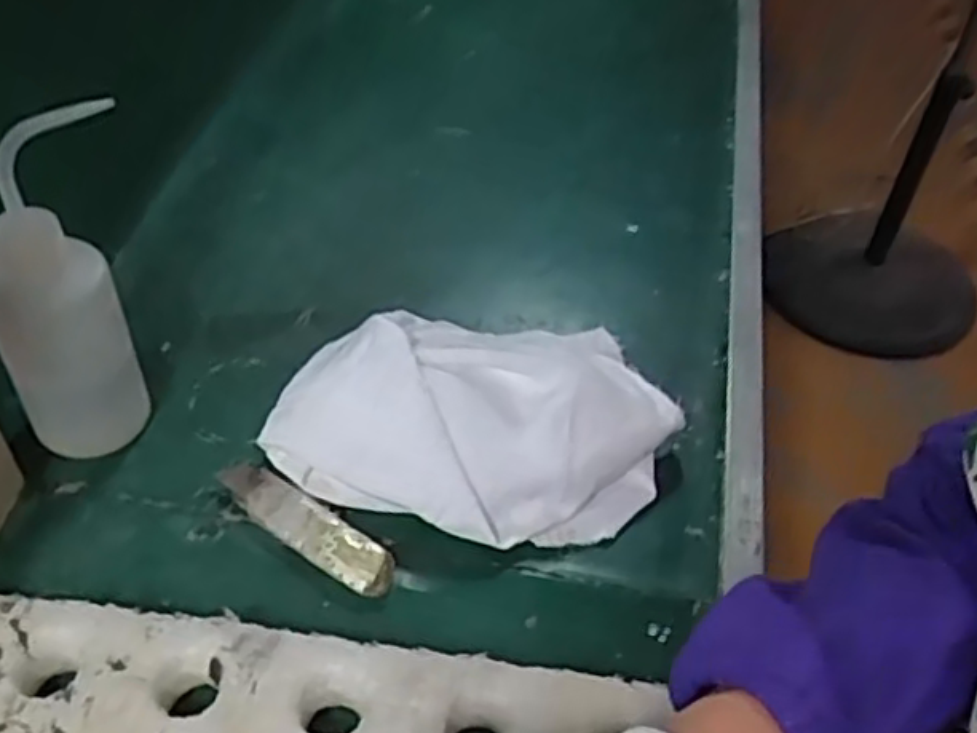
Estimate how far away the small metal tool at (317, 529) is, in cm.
48.8
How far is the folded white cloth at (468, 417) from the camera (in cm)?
51.5
